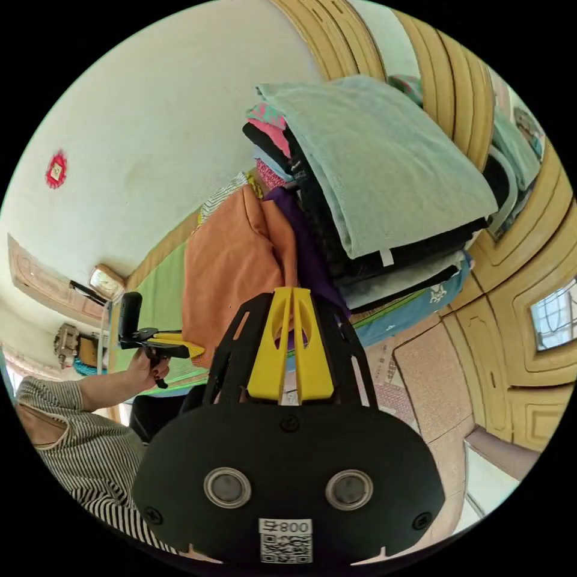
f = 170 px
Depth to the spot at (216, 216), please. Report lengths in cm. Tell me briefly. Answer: 33 cm from the camera.
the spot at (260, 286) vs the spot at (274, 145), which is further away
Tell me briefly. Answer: Looks like the spot at (274, 145).
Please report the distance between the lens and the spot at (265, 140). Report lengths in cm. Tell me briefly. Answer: 43 cm, roughly.
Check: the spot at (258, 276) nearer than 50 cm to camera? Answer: Yes.
